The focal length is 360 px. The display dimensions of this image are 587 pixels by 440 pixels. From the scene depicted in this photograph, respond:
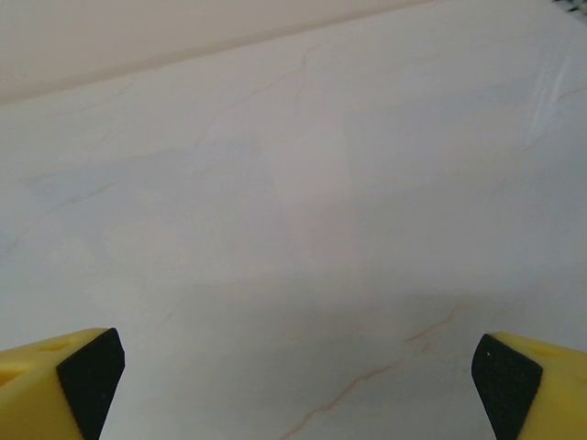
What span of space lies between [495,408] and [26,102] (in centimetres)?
58.4

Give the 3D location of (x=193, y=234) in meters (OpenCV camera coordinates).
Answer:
(-0.066, 0.010, 0.242)

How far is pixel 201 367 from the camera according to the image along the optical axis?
17.9cm

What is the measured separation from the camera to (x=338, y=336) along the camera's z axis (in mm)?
174

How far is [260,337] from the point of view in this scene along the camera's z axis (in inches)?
7.20

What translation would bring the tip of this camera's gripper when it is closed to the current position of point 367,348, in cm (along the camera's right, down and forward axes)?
(3.4, 2.6, 7.3)

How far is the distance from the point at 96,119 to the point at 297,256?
0.307m

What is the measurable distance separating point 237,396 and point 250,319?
0.038 metres

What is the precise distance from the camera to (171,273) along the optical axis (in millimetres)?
223

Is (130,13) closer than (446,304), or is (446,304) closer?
(446,304)

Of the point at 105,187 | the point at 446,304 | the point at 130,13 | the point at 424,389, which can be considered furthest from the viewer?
the point at 130,13

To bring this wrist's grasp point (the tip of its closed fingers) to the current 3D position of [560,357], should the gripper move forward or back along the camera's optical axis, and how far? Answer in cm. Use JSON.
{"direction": "back", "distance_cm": 1.8}

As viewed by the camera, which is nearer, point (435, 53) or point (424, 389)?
point (424, 389)

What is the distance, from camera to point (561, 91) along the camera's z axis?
255 mm

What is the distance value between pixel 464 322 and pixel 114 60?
1.569 ft

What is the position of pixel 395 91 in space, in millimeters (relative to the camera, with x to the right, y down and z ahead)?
(87, -107, 299)

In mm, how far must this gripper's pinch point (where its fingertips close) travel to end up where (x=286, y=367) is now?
84

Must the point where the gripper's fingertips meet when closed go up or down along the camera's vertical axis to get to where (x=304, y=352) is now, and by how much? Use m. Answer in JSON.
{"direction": "down", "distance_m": 0.030}

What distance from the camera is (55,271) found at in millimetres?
247

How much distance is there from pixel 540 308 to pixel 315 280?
0.350 ft

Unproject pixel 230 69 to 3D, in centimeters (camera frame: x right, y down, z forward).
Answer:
(-6.7, -16.6, 39.6)

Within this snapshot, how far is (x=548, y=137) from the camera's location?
22.8 centimetres

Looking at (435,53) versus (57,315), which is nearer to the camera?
(57,315)

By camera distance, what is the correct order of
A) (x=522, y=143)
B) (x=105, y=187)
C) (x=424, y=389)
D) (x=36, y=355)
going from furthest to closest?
1. (x=105, y=187)
2. (x=522, y=143)
3. (x=424, y=389)
4. (x=36, y=355)

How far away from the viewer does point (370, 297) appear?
18.4 cm

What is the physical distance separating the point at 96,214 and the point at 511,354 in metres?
0.284

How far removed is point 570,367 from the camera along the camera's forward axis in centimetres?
7.2
